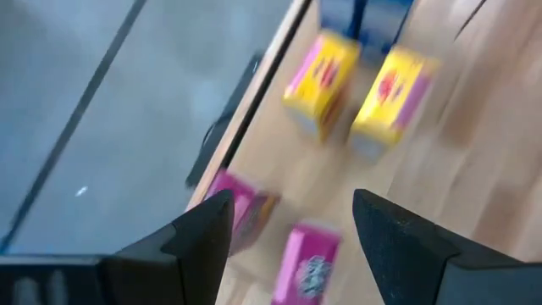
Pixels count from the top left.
With respect to the fingers, the yellow box @ <313, 94> is located on the right.
Along the gripper's pointing direction, the yellow box @ <313, 94> lies ahead of the fingertips by 0.14 m.
In the wrist camera frame, the gripper points at the yellow box @ <313, 94> by going up.
